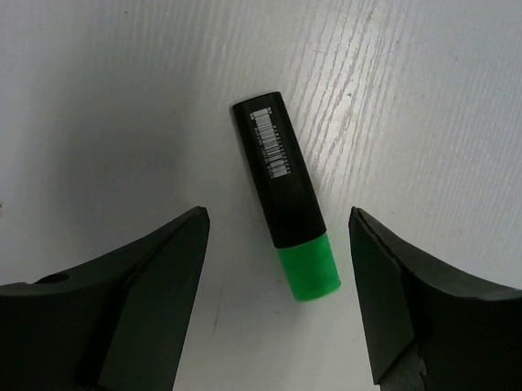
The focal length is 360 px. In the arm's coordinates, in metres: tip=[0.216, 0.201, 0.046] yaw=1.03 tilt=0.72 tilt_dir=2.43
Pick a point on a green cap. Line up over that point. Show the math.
Green cap: pixel (310, 269)
Going straight down, the gripper lands at: (272, 203)
Gap right in the image ~ 0.019 m
Gap up in the image ~ -0.034 m
Image right, in the arm's axes = (cos(yaw), sin(yaw)) = (cos(1.03), sin(1.03)) = (0.515, 0.857)
Image up, in the arm's axes = (-sin(yaw), cos(yaw)) = (-0.857, 0.515)
Move = gap right * image right + gap up * image up = 0.019 * (0.515, 0.857) + (-0.034) * (-0.857, 0.515) = (0.039, -0.001) m
New position = tip + move = (0.216, 0.201) + (0.039, -0.001) = (0.255, 0.200) m
Length of the move = sqrt(0.039**2 + (-0.001)**2) = 0.039 m
Already lined up (within 0.02 m)? 0.039 >= 0.02, so no
